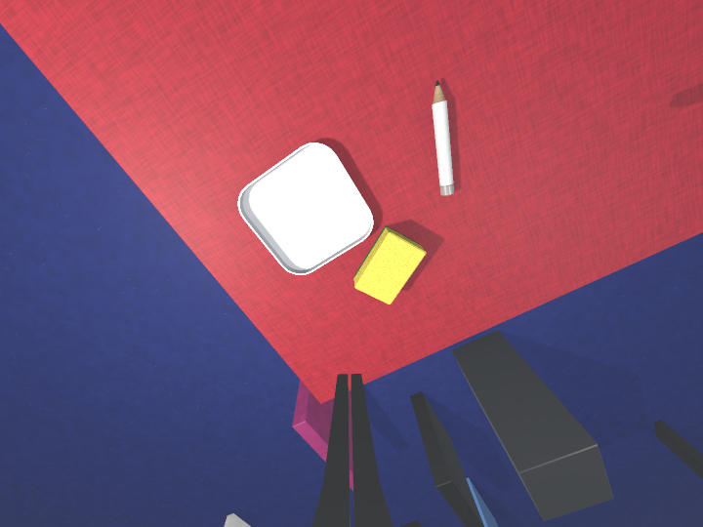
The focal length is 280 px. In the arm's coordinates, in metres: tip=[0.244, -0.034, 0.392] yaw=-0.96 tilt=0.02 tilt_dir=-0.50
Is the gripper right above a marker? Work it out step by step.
Marker: at (442, 141)
Spot straight below the gripper: (341, 210)
Gap right in the picture ≈ 0.127 m
Gap up in the picture ≈ 0.087 m
Picture right, in the arm's axes = (cos(yaw), sin(yaw)) = (cos(-0.96), sin(-0.96)) = (0.574, -0.819)
Picture up, in the arm's axes = (-sin(yaw), cos(yaw)) = (0.819, 0.574)
Move = gap right × picture right + gap up × picture up = 0.127 × (0.574, -0.819) + 0.087 × (0.819, 0.574) = (0.144, -0.054) m
New position = tip + move = (0.244, -0.034) + (0.144, -0.054) = (0.388, -0.088) m
Distance to move = √(0.144² + (-0.054)²) = 0.154 m
Lined up (within 0.02 m)? 0.154 ≥ 0.02, so no
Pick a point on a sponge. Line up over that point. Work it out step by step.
Sponge: at (388, 265)
Spot straight below the gripper: (341, 210)
Gap right in the picture ≈ 0.062 m
Gap up in the picture ≈ -0.070 m
Picture right, in the arm's axes = (cos(yaw), sin(yaw)) = (cos(-0.96), sin(-0.96)) = (0.574, -0.819)
Picture up, in the arm's axes = (-sin(yaw), cos(yaw)) = (0.819, 0.574)
Move = gap right × picture right + gap up × picture up = 0.062 × (0.574, -0.819) + (-0.070) × (0.819, 0.574) = (-0.022, -0.091) m
New position = tip + move = (0.244, -0.034) + (-0.022, -0.091) = (0.222, -0.125) m
Distance to move = √((-0.022)² + (-0.091)²) = 0.094 m
Lined up already (within 0.02 m)? 0.094 ≥ 0.02, so no
